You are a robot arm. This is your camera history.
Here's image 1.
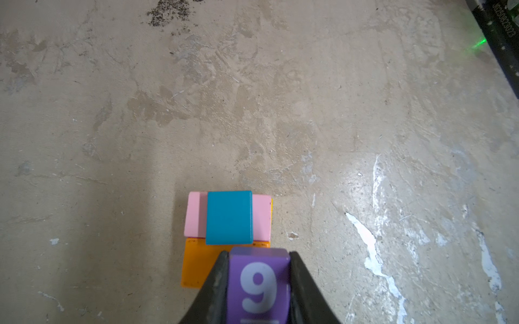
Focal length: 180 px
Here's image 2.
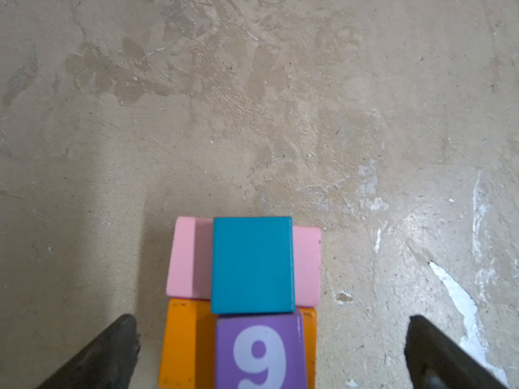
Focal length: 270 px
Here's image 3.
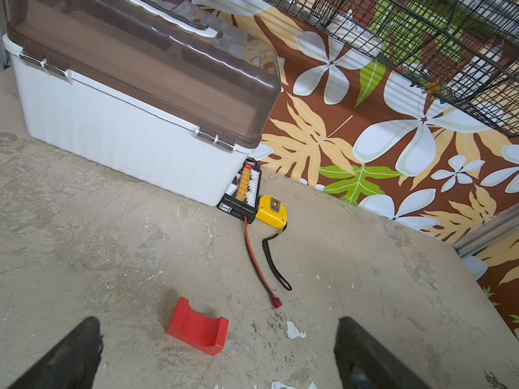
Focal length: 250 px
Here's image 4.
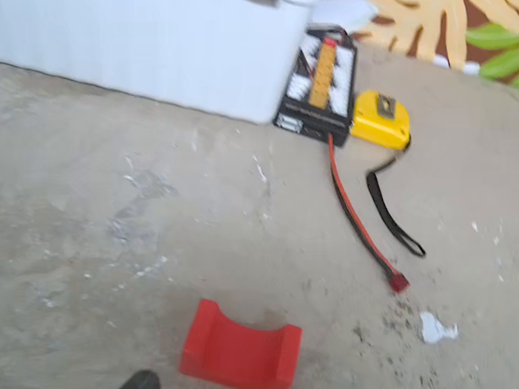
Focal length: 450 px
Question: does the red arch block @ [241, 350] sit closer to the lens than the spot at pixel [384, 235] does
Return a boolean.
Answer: True

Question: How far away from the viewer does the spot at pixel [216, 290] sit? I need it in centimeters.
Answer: 31.2 cm

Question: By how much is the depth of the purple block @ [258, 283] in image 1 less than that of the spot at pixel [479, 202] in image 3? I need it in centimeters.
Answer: 64.6 cm

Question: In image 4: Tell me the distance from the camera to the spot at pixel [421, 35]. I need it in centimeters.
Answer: 54.4 cm

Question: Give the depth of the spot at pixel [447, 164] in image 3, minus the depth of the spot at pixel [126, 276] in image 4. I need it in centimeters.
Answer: 34.4 cm

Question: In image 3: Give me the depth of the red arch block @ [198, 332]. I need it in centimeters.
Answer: 27.6 cm

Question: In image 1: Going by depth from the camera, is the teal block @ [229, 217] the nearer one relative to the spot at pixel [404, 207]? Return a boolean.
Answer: True

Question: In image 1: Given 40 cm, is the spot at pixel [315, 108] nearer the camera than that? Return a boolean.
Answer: True

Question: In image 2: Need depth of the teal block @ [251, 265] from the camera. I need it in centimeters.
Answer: 9.7 cm

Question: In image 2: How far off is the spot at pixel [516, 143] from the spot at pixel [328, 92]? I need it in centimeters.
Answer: 12.2 cm

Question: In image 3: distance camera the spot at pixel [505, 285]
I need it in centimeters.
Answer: 73.2 cm

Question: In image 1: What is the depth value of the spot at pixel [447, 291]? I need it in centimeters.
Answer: 14.9 cm

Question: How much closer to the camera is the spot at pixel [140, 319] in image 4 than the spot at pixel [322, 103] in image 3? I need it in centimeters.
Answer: 24.6 cm

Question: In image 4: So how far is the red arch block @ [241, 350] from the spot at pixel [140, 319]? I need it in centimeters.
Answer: 6.2 cm

